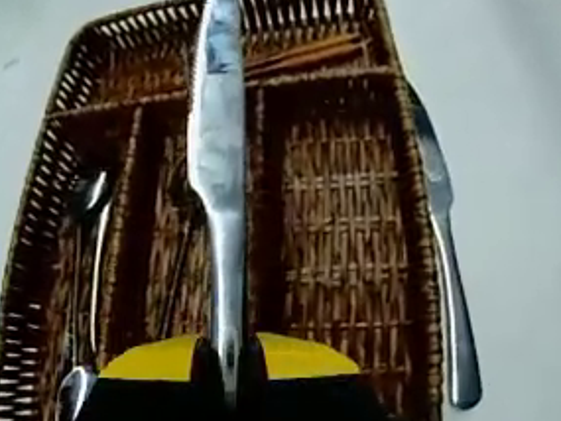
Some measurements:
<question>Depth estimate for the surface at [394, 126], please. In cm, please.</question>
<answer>24.5 cm.</answer>
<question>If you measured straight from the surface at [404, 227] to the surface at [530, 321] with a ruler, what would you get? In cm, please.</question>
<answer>10.0 cm.</answer>
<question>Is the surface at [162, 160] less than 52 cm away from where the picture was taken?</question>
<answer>Yes.</answer>
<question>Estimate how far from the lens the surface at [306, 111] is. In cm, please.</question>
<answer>26.3 cm.</answer>
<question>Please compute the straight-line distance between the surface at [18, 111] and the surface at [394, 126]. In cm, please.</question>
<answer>35.4 cm.</answer>
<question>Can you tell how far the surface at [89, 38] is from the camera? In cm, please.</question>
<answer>30.5 cm.</answer>
